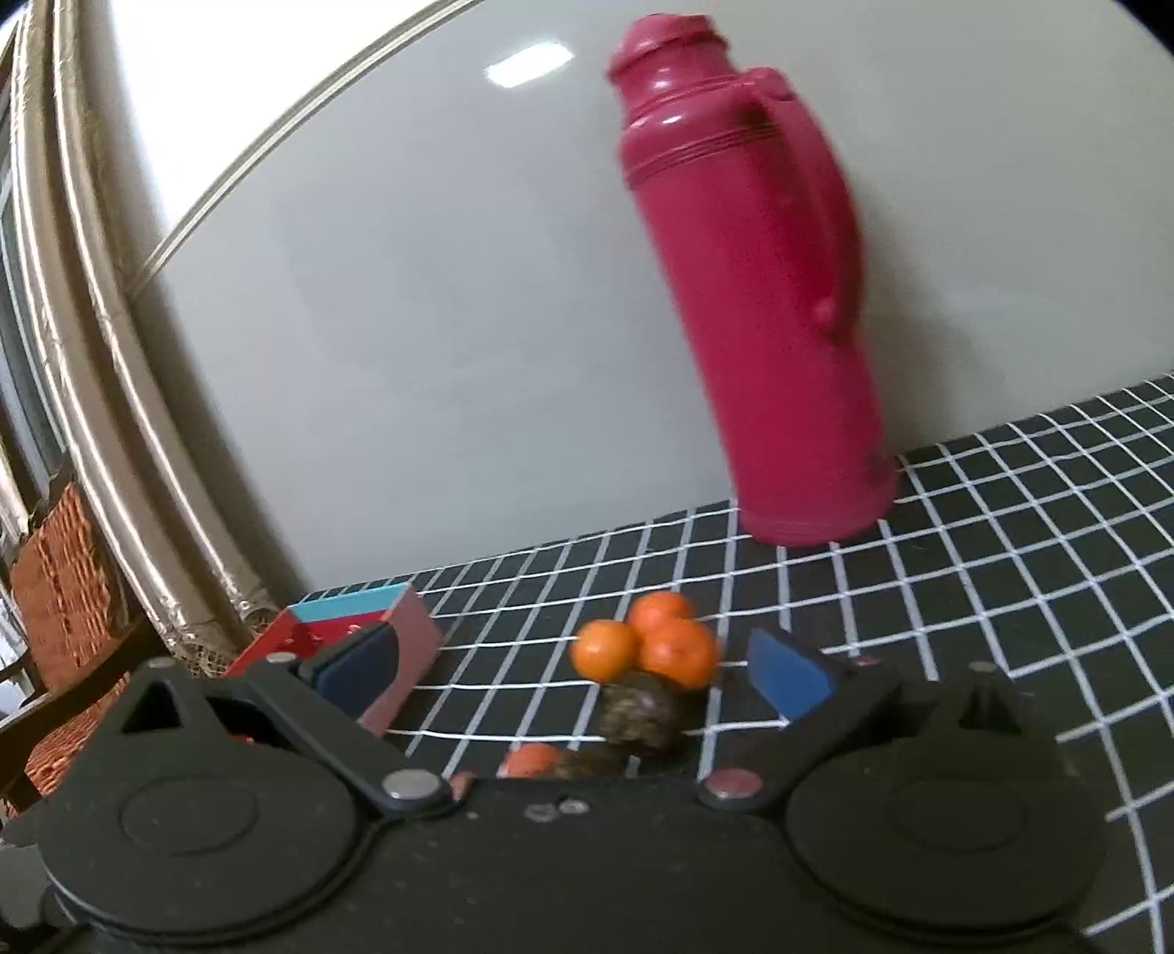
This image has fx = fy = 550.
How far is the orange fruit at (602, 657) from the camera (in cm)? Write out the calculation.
Actual span ≈ 3.8 cm
Opposite edges: (595, 681), (613, 620)
Span in pixels = √((613 − 595)² + (681 − 620)²) = 64 px
Depth = focal length × actual span ÷ span in pixels = 550 × 3.8 ÷ 64 = 32.7 cm
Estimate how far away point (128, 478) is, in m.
0.584
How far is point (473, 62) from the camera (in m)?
0.379
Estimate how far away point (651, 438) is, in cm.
49.9
